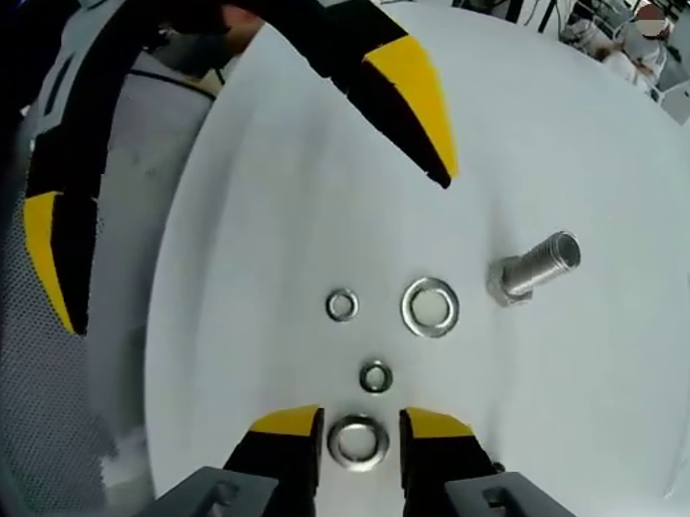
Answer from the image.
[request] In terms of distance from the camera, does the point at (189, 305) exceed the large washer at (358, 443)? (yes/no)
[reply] Yes
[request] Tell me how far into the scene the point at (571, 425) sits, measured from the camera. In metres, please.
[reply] 0.120 m
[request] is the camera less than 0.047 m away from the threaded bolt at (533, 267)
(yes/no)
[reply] No
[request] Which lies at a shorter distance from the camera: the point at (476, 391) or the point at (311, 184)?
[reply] The point at (476, 391)
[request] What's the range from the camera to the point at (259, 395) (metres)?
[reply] 0.147 m
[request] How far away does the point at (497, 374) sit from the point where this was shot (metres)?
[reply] 0.140 m
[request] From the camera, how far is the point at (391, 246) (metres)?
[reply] 0.170 m
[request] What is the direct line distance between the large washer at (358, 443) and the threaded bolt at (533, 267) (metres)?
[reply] 0.132 m
